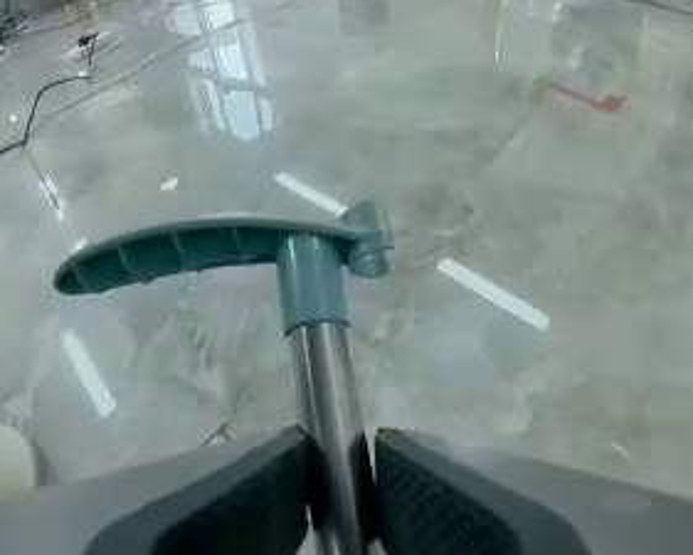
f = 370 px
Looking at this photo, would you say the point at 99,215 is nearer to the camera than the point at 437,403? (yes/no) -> No.
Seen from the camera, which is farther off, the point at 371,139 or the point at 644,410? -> The point at 371,139.
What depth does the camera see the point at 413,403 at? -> 26.4 centimetres.
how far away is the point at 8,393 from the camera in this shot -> 27.3 centimetres.
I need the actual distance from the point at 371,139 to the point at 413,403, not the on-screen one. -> 34.7 centimetres.
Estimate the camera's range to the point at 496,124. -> 48.3 centimetres.
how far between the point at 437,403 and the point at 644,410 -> 16.9 centimetres.
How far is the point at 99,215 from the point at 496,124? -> 55.4 centimetres.
